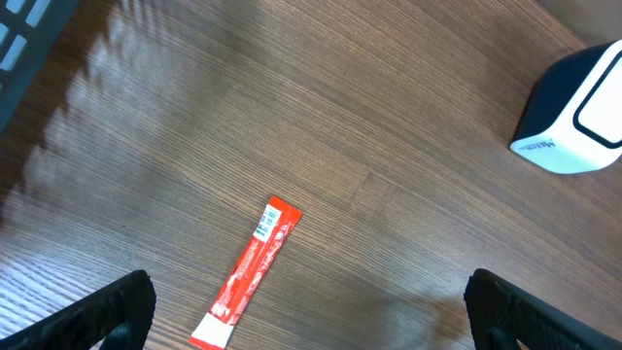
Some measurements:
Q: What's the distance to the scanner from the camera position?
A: Maybe 0.307 m.
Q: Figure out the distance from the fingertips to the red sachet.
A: Around 0.227 m to the red sachet.
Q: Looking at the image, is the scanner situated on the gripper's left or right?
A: For the scanner, it's right.
